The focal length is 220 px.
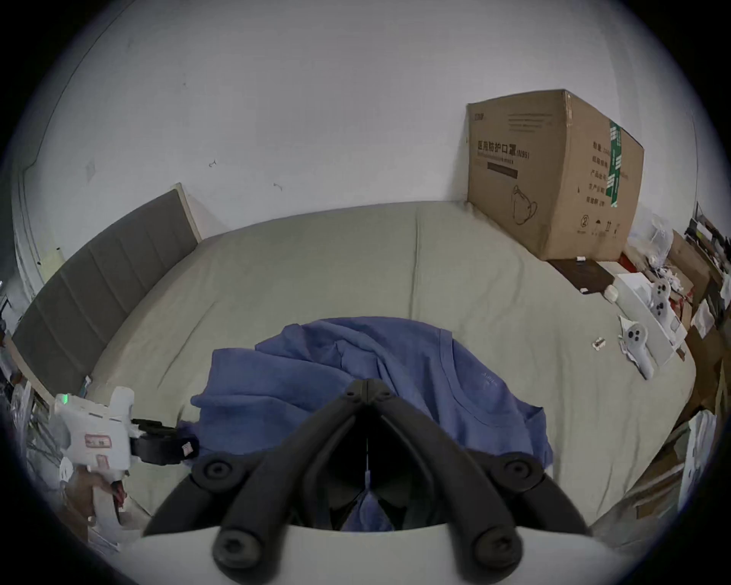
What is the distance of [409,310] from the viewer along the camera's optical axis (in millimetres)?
390

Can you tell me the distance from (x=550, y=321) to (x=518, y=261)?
0.725ft

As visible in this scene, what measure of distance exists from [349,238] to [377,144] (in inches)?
20.12

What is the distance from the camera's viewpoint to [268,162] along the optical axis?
2.713ft

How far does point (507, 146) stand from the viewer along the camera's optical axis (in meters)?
0.52

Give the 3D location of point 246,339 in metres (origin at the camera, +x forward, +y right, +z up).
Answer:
(0.372, -0.230, -0.090)

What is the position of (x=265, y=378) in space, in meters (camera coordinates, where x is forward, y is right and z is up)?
(0.297, -0.156, -0.133)

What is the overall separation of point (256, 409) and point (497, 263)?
0.59 m

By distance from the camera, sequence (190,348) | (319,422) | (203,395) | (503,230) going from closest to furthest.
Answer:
(319,422) → (203,395) → (190,348) → (503,230)

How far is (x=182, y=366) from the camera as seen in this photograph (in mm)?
321

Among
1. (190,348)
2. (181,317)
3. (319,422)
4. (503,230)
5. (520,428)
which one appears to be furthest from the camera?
(503,230)

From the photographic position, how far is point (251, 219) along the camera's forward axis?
1001 mm

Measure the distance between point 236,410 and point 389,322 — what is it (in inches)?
11.20

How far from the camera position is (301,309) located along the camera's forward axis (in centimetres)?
42.6

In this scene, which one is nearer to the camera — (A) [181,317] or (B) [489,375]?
(B) [489,375]

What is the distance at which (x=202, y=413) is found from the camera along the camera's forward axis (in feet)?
0.80

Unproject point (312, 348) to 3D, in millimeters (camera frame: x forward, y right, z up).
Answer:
(337, -86, -90)

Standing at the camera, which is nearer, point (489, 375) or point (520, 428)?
point (520, 428)

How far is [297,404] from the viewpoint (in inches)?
10.41

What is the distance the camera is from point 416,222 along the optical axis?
72.1 centimetres

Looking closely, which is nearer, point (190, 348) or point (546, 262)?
point (190, 348)

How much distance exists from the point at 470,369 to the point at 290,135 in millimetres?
1059

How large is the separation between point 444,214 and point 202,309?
87.4cm
